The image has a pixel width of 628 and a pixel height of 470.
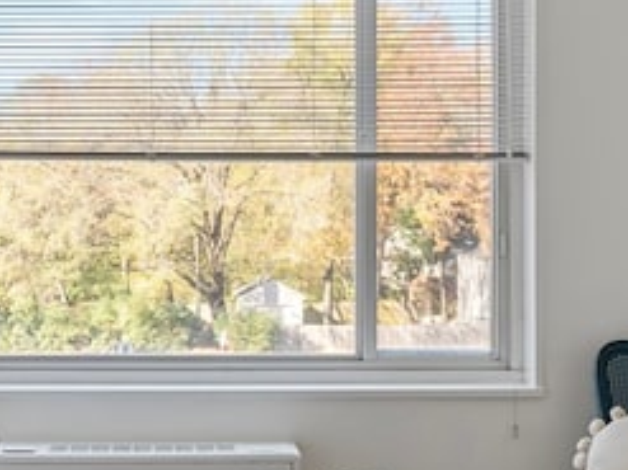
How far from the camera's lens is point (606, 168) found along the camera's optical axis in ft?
14.3

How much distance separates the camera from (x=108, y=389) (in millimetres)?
4232

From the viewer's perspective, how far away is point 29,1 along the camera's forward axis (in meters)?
4.31

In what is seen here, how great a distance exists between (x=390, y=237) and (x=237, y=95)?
0.70 meters

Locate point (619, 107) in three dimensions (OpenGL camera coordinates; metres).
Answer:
(0.97, 0.41, -4.37)

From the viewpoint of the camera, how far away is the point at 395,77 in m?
4.43

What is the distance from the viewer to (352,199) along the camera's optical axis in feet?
14.6

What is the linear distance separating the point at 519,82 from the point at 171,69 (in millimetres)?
1142

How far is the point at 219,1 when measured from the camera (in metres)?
4.38

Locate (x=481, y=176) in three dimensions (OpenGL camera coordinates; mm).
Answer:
(552, 195, -4488)

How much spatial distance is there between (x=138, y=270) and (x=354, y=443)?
904 millimetres

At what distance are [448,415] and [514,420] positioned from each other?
211 millimetres

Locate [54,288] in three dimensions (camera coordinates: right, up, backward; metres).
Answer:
(-0.86, -0.18, -4.37)

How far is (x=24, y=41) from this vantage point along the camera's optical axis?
4.31 m

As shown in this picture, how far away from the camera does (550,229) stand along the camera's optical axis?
4351mm

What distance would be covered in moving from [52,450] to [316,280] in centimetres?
104

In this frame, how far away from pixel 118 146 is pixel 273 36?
63 centimetres

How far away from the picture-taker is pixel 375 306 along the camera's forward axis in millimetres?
4465
